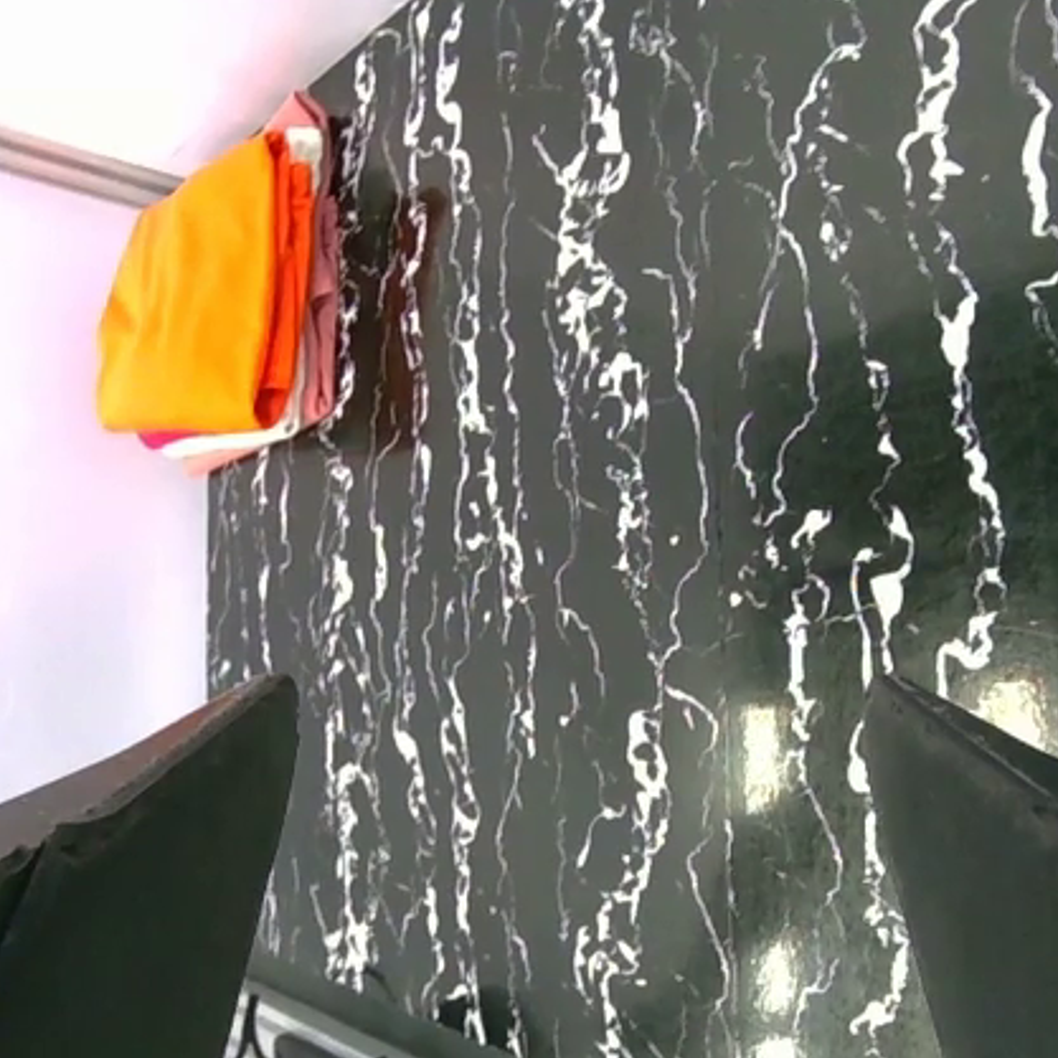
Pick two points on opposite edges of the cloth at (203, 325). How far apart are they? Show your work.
Actual size ≈ 19.5 cm
Edges: (196, 430), (214, 164)
Size in the image = √((214 - 196)² + (430 - 164)²) = 267 px
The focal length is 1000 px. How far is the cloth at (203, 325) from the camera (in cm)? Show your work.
Distance from the camera = focal length · actual size / size in the image = 1000 · 19.5 / 267 = 73.0 cm
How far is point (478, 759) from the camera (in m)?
0.609
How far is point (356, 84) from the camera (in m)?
0.749
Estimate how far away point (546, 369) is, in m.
0.578
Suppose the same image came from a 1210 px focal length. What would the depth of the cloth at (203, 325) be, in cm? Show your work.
Distance from the camera = focal length · actual size / size in the image = 1210 · 19.5 / 267 = 88.4 cm
